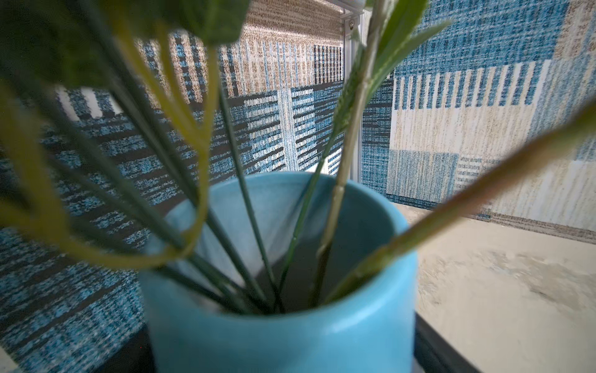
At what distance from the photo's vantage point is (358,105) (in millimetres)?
76

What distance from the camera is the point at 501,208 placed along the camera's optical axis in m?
0.408

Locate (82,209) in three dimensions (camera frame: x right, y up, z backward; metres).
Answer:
(-0.161, -0.022, -0.165)

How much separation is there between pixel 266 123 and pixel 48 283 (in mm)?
262

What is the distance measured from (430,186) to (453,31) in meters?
0.277

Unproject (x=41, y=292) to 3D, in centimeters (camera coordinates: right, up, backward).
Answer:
(-18.0, -7.7, -15.3)

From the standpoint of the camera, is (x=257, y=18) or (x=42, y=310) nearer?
(x=42, y=310)

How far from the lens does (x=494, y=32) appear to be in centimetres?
33.4

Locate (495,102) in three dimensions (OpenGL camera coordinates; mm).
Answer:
(363, 126, -362)

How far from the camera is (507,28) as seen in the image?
32.4 centimetres

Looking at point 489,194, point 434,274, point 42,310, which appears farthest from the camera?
point 434,274

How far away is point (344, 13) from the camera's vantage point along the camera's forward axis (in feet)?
1.356

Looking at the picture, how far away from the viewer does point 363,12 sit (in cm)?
40.2

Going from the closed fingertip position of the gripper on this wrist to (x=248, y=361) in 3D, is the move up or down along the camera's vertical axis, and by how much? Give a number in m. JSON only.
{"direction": "up", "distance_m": 0.019}

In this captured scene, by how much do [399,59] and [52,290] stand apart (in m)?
0.262

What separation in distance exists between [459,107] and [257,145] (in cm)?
38.9

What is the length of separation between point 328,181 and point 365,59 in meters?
0.045

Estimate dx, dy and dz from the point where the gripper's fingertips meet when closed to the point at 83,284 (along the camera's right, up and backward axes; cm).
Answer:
(-16.5, -2.9, -7.7)

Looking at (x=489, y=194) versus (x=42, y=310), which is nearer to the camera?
(x=489, y=194)

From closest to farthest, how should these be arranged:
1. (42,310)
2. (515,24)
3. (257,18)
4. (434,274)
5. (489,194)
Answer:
(489,194) < (42,310) < (257,18) < (434,274) < (515,24)

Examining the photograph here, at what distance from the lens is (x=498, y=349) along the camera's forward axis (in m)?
0.209

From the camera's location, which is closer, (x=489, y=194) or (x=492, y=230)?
(x=489, y=194)

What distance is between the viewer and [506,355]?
0.670 feet

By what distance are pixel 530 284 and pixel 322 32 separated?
1.526 feet

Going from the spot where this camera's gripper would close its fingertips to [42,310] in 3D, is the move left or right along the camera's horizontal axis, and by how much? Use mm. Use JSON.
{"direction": "left", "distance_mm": 180}

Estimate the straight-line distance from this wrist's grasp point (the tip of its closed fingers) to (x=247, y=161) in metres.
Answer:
0.218

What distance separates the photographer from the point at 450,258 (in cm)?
31.4
